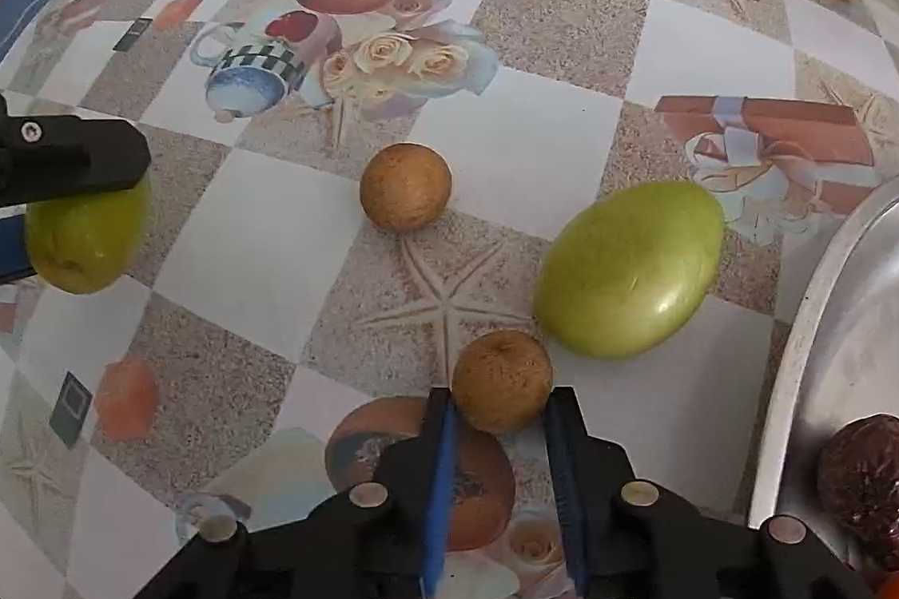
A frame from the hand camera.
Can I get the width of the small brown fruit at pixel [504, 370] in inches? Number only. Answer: 0.9
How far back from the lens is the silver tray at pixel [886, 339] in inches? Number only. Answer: 5.1
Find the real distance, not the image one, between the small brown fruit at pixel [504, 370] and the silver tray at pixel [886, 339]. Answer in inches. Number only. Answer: 5.3
